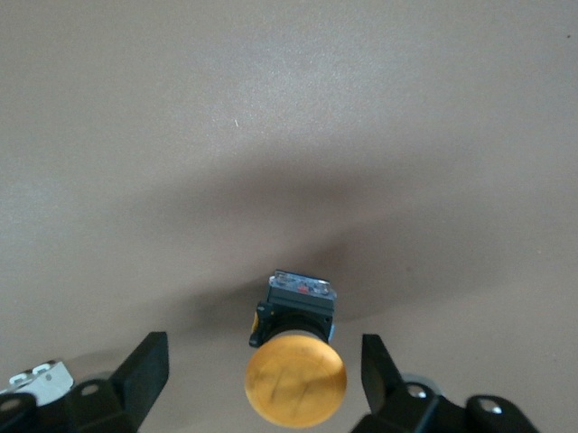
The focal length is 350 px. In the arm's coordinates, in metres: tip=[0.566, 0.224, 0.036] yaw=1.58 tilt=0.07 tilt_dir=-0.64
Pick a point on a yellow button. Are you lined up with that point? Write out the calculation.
Yellow button: at (295, 383)
Where the gripper would land: (268, 344)
Gap right in the image ≈ 0.013 m
Gap up in the image ≈ 0.005 m (measured in the arm's xy plane; from this camera angle, the point appears below the landing spot)
Image right, in the arm's axes = (cos(yaw), sin(yaw)) = (cos(1.58), sin(1.58)) = (-0.009, 1.000)
Image up, in the arm's axes = (-sin(yaw), cos(yaw)) = (-1.000, -0.009)
Move = gap right × image right + gap up × image up = 0.013 × (-0.009, 1.000) + 0.005 × (-1.000, -0.009) = (-0.005, 0.013) m
Goal = tip + move = (0.566, 0.224) + (-0.005, 0.013) = (0.561, 0.237) m
Length of the move = √((-0.005)² + 0.013²) = 0.014 m
Lined up (within 0.02 m)? 0.014 < 0.02, so yes
